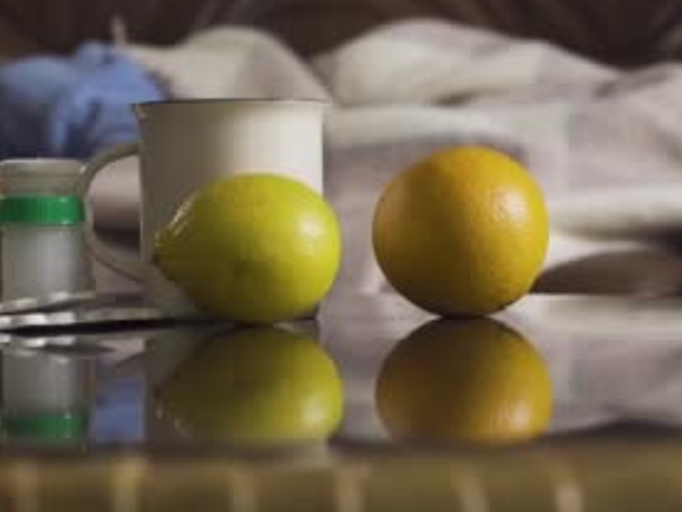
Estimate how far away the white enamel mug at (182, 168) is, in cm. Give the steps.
Edge pixels: (80, 183), (324, 183)
Physical size ≈ 12.6 cm
Apparent size = 324 − 80 = 244 px
Focal length ≈ 1590 px
Depth = focal length × physical size ÷ apparent size = 1590 × 12.6 ÷ 244 = 82.1 cm
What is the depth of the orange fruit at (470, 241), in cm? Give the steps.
Edge pixels: (370, 231), (550, 231)
Physical size ≈ 9.1 cm
Apparent size = 550 − 370 = 180 px
Depth = focal length × physical size ÷ apparent size = 1590 × 9.1 ÷ 180 = 80.4 cm
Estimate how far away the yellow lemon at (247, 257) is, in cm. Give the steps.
Edge pixels: (152, 251), (343, 251)
Physical size ≈ 9.0 cm
Apparent size = 343 − 152 = 191 px
Depth = focal length × physical size ÷ apparent size = 1590 × 9.0 ÷ 191 = 74.9 cm
